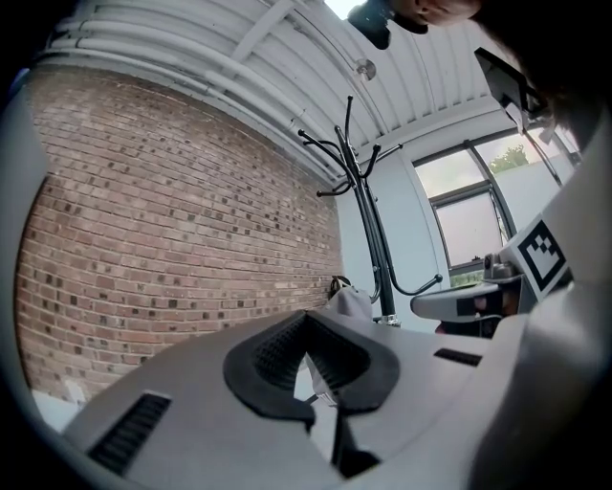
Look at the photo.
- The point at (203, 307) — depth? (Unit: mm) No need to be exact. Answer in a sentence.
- That's 641 mm.
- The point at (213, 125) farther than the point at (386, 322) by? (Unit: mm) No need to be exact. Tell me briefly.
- 588 mm, approximately.
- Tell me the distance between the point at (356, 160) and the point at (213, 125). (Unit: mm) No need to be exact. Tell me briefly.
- About 1223 mm, straight-line.
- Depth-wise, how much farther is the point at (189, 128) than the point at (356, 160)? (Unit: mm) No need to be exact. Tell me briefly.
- Roughly 286 mm farther from the camera.
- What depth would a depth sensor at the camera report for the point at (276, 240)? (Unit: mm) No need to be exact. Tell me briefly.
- 1133 mm, roughly.
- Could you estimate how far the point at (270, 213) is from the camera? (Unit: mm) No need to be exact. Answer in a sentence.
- It's roughly 1140 mm from the lens.
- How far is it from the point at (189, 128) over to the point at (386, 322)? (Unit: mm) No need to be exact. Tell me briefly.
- About 1501 mm, straight-line.
